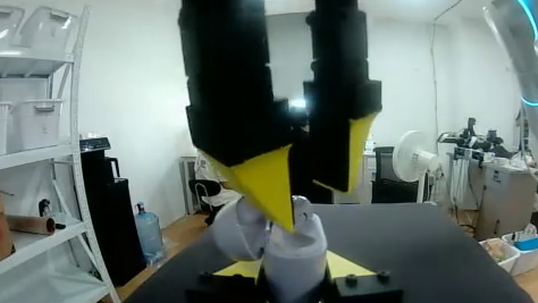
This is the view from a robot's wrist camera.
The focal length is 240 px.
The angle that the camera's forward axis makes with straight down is 84 deg.
